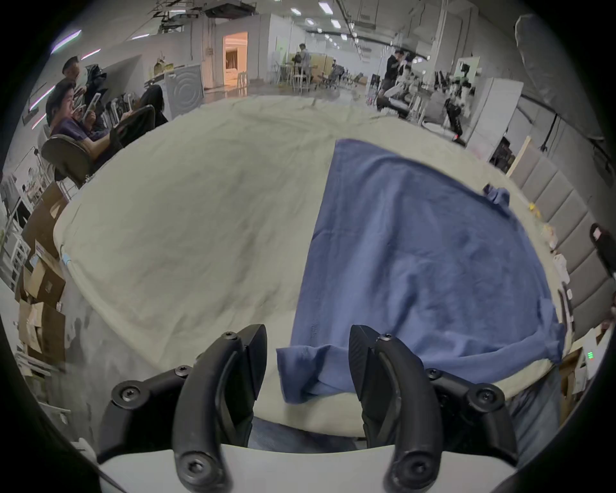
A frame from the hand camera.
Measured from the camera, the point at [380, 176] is 11.9 inches away.
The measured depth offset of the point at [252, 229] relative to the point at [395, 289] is 1.2 inches.
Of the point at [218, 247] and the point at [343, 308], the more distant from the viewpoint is the point at [218, 247].
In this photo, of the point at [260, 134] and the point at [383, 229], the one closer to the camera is the point at [383, 229].
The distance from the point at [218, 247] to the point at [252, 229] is 1.8 inches.
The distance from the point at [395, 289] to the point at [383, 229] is 3.2 inches.
